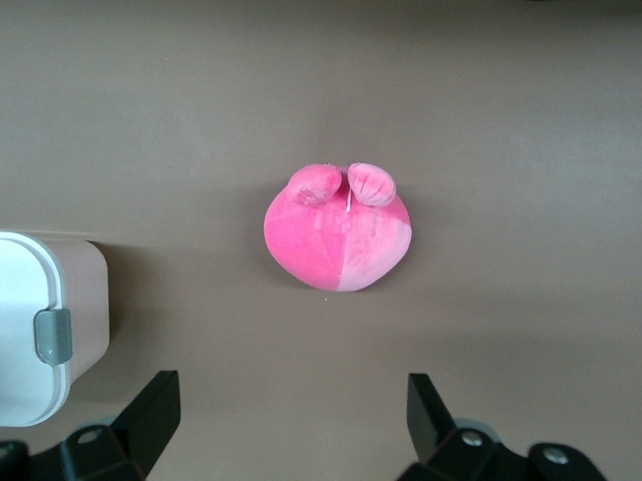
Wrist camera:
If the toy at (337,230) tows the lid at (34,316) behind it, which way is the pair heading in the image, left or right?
right
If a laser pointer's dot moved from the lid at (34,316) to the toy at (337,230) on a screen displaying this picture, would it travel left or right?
right
